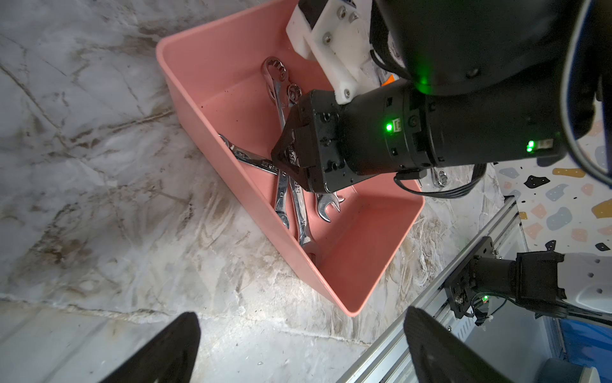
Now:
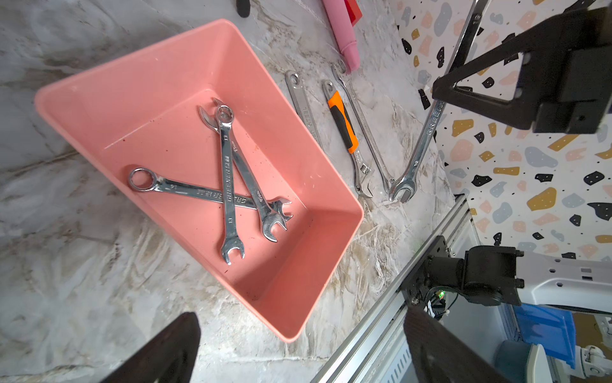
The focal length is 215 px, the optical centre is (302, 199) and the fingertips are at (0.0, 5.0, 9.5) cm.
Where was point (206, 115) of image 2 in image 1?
[274, 90]
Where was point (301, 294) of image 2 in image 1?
[353, 274]
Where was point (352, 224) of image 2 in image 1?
[410, 211]
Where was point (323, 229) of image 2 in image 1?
[374, 215]
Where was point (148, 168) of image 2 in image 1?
[222, 135]
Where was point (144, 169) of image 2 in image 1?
[220, 135]
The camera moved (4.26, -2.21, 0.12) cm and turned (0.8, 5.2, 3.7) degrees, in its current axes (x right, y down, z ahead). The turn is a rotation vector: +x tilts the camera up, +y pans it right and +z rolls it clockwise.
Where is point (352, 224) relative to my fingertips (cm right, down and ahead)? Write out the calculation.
In image 1: (410, 211)
Lens distortion: small
Without the rotation = (410, 211) rotated by (-0.8, -5.2, -3.7) degrees = (387, 207)
Disparity in x = 387 − 352 = 35 px
Pixels from centre = 387 − 302 = 85 px
Depth = (focal length × move right − pixels from centre × move ahead) ÷ disparity = (215 × 4.26 − 85 × 0.12) ÷ 35 = (915.9 − 10.2) ÷ 35 = 905.7 ÷ 35 = 25.9 cm
Right of the camera = (x − centre x) × depth ÷ focal length = (352 − 302) × 25.9 ÷ 215 = 6.0 cm
Down from the camera = (y − centre y) × depth ÷ focal length = (224 − 199) × 25.9 ÷ 215 = 3.0 cm
From the fingertips = (right, down, depth) − fingertips = (6.0, 3.0, 25.9) − (0.0, 5.0, 9.5) = (6.0, -2.0, 16.4) cm
Would closing now pinch that exact spot? no
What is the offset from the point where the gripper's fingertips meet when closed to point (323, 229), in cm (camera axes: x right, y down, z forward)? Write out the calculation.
In image 1: (374, 215)
Lens distortion: small
Without the rotation = (374, 215) rotated by (-0.8, -5.2, -3.7) degrees = (354, 214)
Disparity in x = 354 − 323 = 31 px
Pixels from centre = 354 − 302 = 52 px
Depth = (focal length × move right − pixels from centre × move ahead) ÷ disparity = (215 × 4.26 − 52 × 0.12) ÷ 31 = (915.9 − 6.24) ÷ 31 = 909.66 ÷ 31 = 29.3 cm
Right of the camera ≈ 2.7 cm
Down from the camera ≈ 3.8 cm
From the fingertips = (right, down, depth) − fingertips = (2.7, 3.8, 29.3) − (0.0, 5.0, 9.5) = (2.7, -1.2, 19.8) cm
Would closing now pinch that exact spot? no
